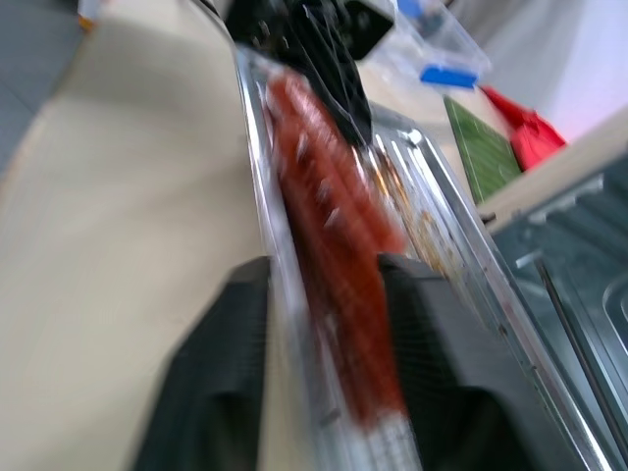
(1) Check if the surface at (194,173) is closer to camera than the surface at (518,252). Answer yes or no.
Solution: yes
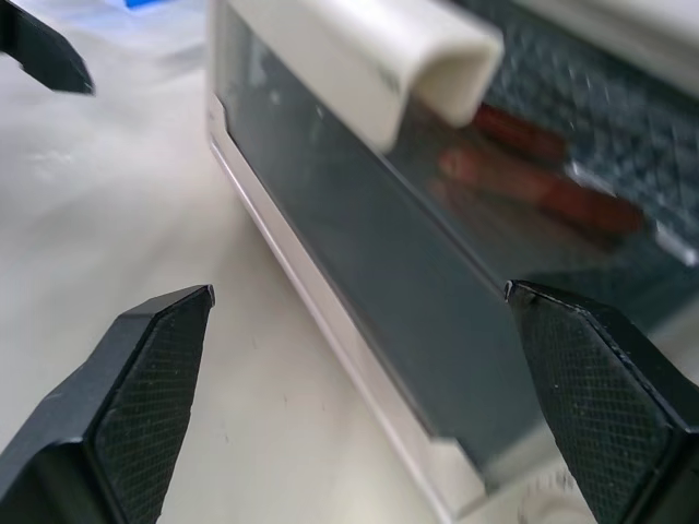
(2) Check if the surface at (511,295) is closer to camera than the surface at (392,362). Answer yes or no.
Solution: yes
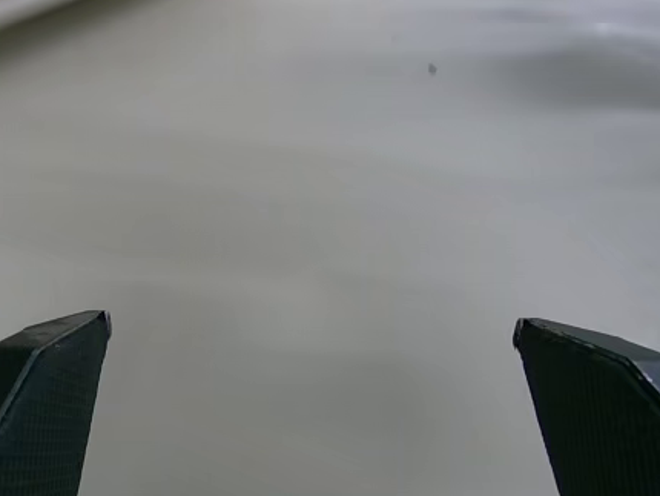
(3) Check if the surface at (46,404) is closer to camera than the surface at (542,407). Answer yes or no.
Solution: yes
